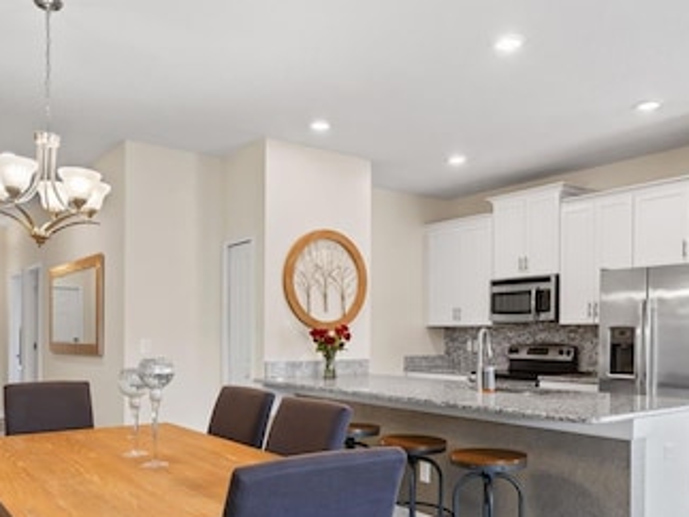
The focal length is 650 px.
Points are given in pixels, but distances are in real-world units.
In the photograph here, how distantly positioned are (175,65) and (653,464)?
3149 millimetres

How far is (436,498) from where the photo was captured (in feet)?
12.6

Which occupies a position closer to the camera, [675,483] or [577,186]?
[675,483]

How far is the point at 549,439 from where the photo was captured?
3.19m

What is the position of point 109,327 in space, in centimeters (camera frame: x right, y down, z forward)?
(-188, 57, 518)

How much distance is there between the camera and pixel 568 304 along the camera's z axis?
540cm

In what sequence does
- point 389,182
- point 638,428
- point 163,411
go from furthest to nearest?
point 389,182
point 163,411
point 638,428

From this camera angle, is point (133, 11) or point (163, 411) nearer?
point (133, 11)

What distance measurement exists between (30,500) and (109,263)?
12.4ft

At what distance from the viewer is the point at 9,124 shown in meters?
4.70

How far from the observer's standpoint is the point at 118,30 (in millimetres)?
3271

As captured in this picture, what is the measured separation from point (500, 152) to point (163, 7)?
3.15 m

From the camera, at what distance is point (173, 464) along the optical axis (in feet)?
7.17

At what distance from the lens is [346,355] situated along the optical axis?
5.23 metres

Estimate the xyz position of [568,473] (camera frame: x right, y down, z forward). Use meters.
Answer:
(1.09, 1.05, 3.10)

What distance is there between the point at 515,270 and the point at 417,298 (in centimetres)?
127

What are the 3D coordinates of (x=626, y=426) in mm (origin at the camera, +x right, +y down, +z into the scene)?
(1241, 745, 2829)

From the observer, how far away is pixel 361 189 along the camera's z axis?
557 cm

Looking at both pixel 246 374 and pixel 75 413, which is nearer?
pixel 75 413

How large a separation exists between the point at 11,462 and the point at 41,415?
1035 mm

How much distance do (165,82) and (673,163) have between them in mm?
3862

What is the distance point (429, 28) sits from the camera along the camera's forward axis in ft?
10.6

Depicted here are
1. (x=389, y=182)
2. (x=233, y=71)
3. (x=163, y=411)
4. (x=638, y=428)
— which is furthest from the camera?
(x=389, y=182)
